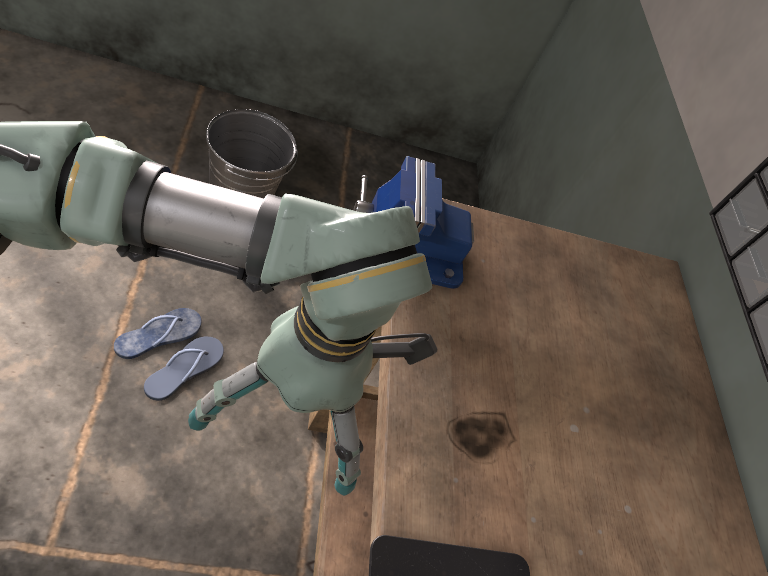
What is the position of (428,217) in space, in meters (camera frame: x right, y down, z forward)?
(0.069, -0.110, 1.046)

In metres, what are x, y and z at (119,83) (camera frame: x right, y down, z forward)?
(-0.948, -0.733, 2.403)

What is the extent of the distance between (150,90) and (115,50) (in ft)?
0.623

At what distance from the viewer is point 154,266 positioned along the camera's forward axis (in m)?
2.017

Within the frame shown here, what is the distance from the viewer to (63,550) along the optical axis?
1518 mm

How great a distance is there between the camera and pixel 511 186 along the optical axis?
2364mm

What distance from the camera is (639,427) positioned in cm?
110.3

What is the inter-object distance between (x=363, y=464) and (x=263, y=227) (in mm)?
1270

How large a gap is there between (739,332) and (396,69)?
64.50 inches

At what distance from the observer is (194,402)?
1.814 meters

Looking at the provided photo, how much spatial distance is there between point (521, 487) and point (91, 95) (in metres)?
2.059

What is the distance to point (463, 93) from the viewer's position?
98.95 inches

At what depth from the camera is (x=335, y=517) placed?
1.505 metres

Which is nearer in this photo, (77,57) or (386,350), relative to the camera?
(386,350)

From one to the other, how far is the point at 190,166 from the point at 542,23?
4.236 feet

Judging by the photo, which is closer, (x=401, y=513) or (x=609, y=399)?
(x=401, y=513)

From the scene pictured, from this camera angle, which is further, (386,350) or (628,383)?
(628,383)

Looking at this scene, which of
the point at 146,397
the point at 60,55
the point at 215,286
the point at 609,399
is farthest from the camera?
the point at 60,55

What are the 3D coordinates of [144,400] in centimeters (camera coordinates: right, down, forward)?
(-63.3, 29.8, 177.3)

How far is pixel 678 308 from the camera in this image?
1304 millimetres

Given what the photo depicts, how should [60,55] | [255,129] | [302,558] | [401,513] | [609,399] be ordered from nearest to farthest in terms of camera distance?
[401,513], [609,399], [302,558], [255,129], [60,55]

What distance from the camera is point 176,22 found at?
7.636 feet

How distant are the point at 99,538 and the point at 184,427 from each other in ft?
1.079
